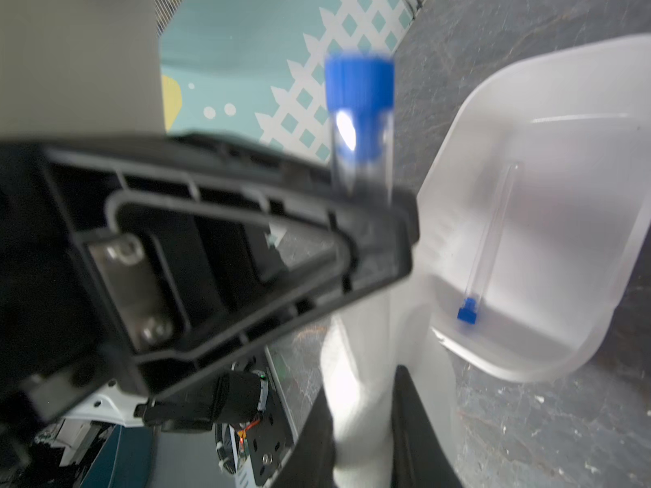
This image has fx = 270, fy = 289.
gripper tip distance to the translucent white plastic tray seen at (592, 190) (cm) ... 25.5
